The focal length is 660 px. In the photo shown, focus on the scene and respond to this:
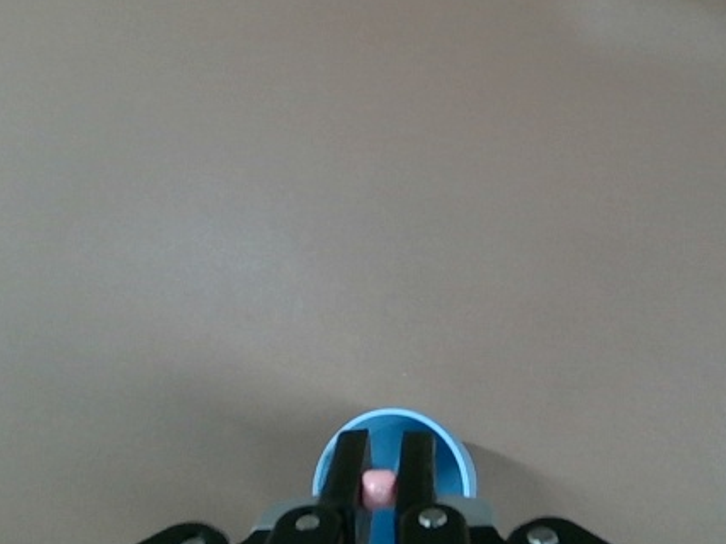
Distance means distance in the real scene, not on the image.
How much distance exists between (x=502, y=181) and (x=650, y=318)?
13.4cm

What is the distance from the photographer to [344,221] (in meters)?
0.47

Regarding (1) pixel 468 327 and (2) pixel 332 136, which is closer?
(1) pixel 468 327

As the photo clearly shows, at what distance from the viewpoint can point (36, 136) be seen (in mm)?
577

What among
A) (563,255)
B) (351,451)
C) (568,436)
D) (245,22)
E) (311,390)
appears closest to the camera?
(351,451)

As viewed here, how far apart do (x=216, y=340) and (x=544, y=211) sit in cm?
24.6

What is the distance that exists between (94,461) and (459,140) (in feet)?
1.11

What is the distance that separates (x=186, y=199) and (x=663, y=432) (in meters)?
0.37

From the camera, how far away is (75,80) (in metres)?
0.58

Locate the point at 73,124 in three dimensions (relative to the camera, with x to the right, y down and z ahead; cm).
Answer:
(-24.1, -12.4, 56.9)

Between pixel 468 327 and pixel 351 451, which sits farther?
pixel 468 327

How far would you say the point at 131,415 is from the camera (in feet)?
1.59

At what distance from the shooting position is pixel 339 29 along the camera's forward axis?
1.700ft

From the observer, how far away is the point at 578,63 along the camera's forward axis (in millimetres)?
453

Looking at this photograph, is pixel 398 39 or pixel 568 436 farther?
pixel 398 39

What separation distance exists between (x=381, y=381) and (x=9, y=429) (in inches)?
10.98

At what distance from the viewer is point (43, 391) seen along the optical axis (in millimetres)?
509

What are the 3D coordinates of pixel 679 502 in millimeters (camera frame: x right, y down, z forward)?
(182, 133, 370)

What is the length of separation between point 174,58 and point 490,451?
40.3cm

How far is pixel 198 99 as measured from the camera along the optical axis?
0.54m

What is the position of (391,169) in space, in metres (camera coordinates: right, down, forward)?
(0.022, -0.075, 0.475)

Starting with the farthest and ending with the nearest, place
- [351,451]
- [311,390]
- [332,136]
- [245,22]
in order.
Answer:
[245,22] → [332,136] → [311,390] → [351,451]

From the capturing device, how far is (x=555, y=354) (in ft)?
1.35
